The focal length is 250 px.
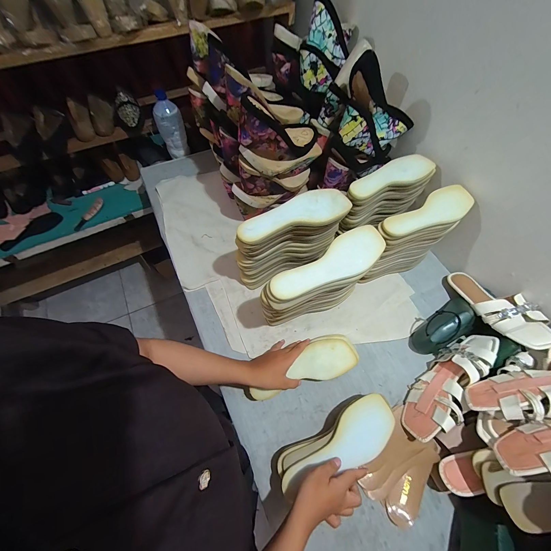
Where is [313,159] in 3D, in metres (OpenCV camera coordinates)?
(0.098, -0.298, 0.640)

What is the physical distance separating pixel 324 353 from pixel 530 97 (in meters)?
0.596

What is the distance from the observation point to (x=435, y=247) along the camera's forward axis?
0.702 metres

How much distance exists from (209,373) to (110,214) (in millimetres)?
776

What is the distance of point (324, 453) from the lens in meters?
0.449

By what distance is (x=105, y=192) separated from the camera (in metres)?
0.939

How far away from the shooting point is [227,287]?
649mm

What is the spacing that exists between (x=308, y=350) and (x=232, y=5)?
90.5 cm

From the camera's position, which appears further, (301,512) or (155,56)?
(155,56)

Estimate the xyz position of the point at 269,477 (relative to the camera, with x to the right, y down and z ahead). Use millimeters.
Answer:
(-12, 384, 474)

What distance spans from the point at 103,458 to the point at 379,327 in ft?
1.902

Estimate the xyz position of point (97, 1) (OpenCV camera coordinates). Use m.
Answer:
(-0.367, -0.564, 0.513)

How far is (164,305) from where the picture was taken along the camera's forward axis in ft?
4.601

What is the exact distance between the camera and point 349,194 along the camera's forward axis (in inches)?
22.45

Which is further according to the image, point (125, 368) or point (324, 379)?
point (324, 379)

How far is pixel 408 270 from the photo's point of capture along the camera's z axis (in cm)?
70.2

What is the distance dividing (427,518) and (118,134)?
1.240m

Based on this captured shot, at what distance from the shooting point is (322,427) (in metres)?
0.520

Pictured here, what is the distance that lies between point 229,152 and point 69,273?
107.5cm

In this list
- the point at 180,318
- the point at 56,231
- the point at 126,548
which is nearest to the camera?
the point at 126,548

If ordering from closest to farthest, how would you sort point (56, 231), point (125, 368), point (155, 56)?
point (125, 368) < point (155, 56) < point (56, 231)

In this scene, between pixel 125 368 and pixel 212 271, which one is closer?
pixel 125 368

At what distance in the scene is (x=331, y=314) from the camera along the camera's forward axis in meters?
0.630
